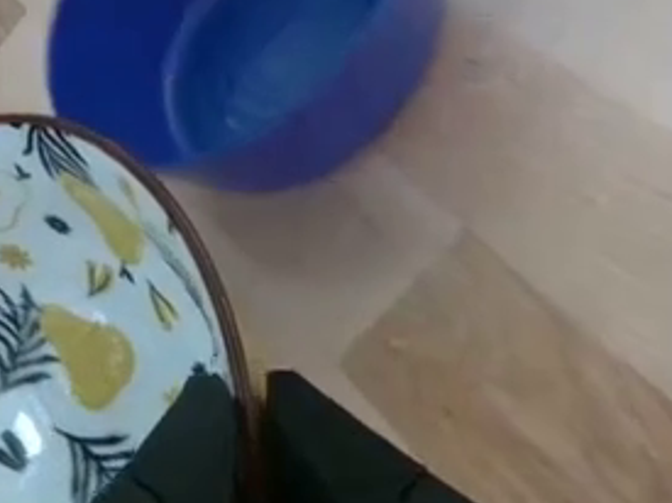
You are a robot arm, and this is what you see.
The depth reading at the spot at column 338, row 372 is 8 inches.
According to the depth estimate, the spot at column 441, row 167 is 9 inches from the camera.
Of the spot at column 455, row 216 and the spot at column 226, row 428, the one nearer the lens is the spot at column 226, row 428.
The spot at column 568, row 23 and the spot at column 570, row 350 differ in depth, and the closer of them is the spot at column 570, row 350.
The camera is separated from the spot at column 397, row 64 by 8 inches.
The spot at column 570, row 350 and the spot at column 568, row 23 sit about 3 inches from each other.
